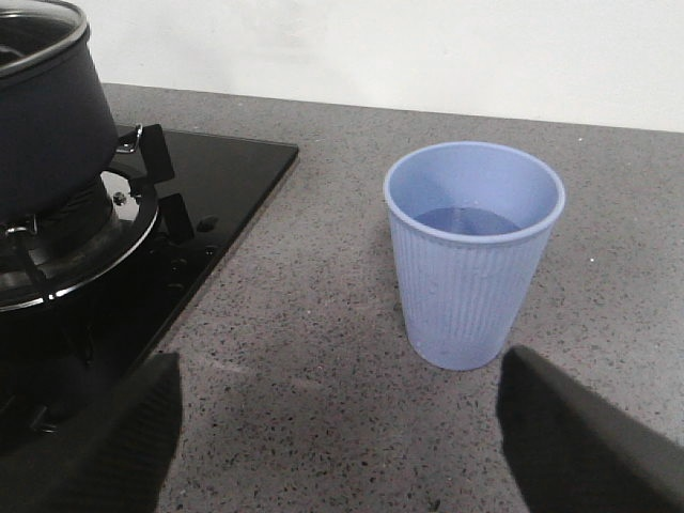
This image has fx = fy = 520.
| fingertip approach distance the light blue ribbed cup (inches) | 4.5 |
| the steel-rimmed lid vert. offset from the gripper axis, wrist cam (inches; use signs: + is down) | -3.2 |
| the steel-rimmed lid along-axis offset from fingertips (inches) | 11.5 |
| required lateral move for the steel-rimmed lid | left |
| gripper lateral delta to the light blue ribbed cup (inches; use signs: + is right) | +2.1 |
